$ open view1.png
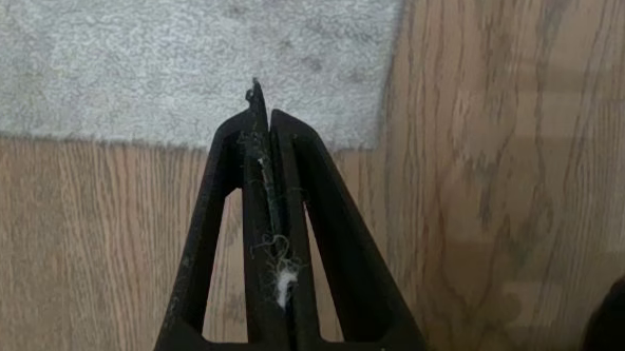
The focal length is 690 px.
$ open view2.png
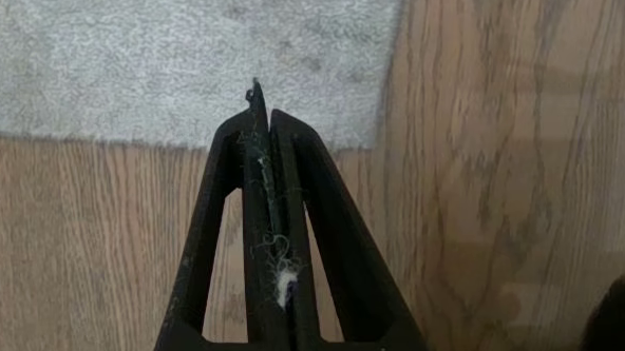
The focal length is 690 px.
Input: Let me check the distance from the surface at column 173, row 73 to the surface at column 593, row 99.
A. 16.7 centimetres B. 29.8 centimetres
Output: B
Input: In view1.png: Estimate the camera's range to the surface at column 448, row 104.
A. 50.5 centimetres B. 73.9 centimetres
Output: A
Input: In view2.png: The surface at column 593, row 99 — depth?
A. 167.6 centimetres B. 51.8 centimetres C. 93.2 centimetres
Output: B
